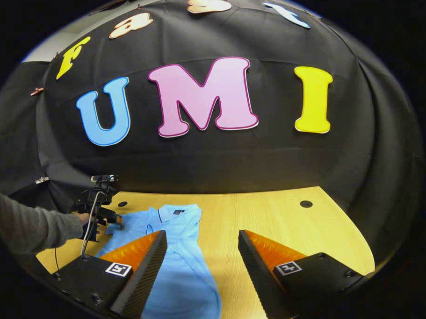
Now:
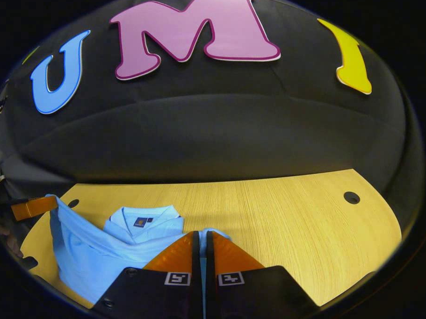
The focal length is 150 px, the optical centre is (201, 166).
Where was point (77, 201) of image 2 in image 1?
[125, 202]
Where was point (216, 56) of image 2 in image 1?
[222, 127]
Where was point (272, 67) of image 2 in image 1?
[253, 130]
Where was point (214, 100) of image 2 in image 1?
[219, 150]
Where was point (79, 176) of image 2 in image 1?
[123, 187]
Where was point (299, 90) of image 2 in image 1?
[265, 143]
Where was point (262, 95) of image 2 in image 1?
[243, 148]
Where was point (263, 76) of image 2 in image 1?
[244, 138]
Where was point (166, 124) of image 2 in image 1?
[195, 161]
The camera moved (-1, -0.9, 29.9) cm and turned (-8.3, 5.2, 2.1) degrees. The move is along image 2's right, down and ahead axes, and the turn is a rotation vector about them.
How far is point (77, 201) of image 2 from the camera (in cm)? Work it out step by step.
Same point in image 1: (125, 202)
Lens distortion: too large to triangulate
Depth ≈ 35.7 cm
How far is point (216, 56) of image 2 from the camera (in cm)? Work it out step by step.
Same point in image 1: (222, 127)
Lens distortion: too large to triangulate
Depth ≈ 20.0 cm
